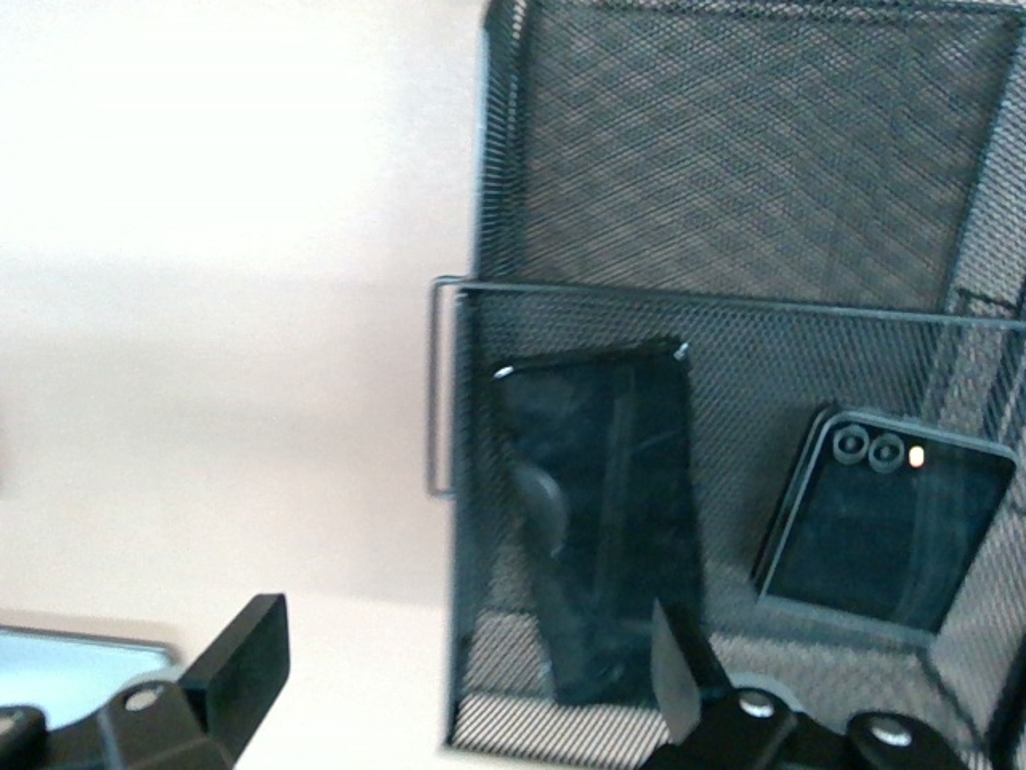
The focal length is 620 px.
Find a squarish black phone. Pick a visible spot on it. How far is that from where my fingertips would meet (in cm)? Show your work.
Where the fingertips would meet: pixel (476, 613), depth ≈ 16.4 cm
Squarish black phone: pixel (884, 520), depth ≈ 22.9 cm
Forward = object depth - fingertip depth = 22.9 - 16.4 = 6.5 cm
Right of the fingertips ≈ 14.7 cm
Down from the fingertips ≈ -1.0 cm
Total distance = √(forward² + right² + down²) = √(6.5² + 14.7² + (-1.0)²) = 16.1 cm
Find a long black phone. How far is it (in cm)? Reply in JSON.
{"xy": [603, 514], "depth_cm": 24.5}
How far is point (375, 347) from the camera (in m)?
0.377
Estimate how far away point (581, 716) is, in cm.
27.5
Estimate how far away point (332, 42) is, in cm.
33.2
